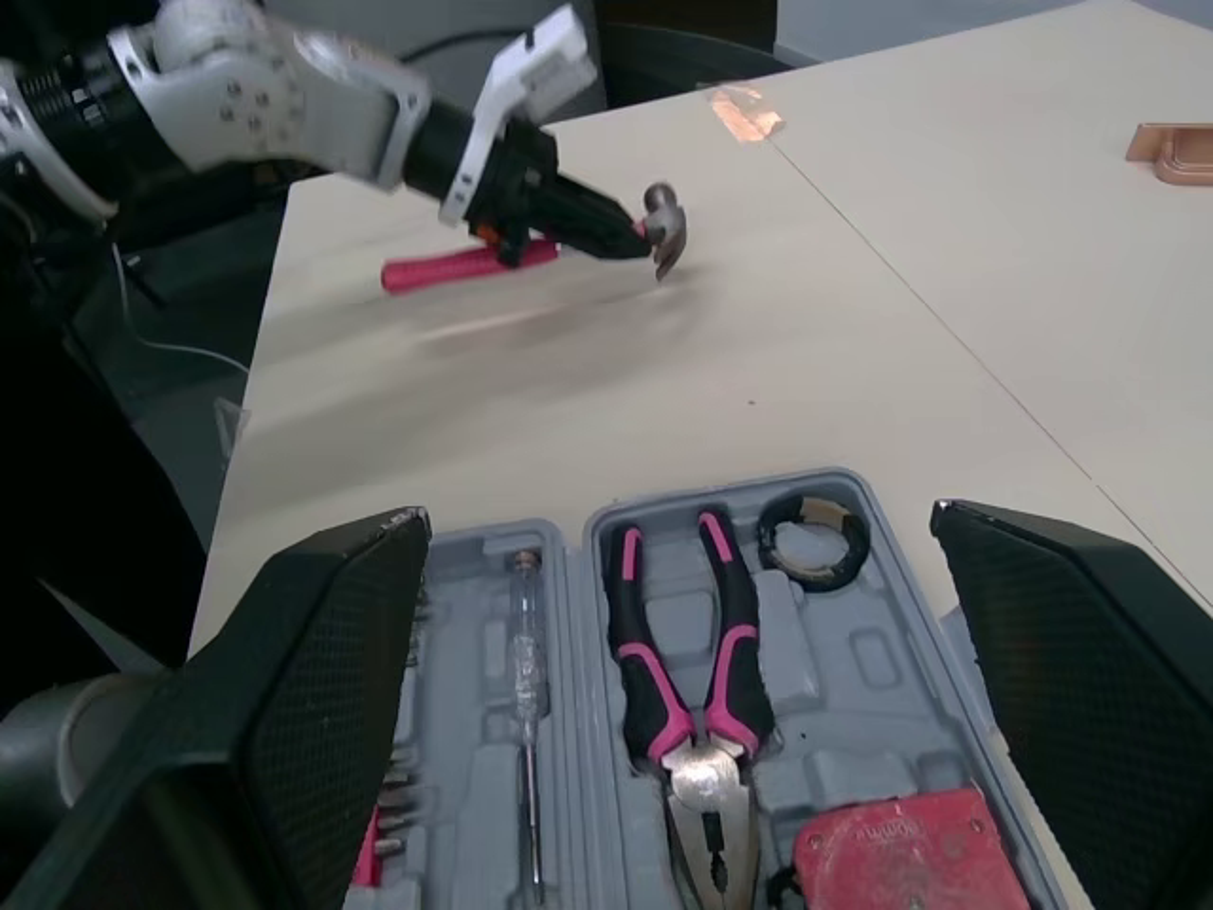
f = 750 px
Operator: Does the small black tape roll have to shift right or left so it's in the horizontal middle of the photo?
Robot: left
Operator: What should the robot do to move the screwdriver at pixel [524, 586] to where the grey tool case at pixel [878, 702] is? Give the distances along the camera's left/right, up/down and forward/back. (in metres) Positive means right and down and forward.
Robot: [0.128, 0.032, -0.049]
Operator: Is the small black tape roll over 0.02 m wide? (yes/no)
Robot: Yes
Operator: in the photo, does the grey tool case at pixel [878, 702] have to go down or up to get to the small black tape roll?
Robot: up
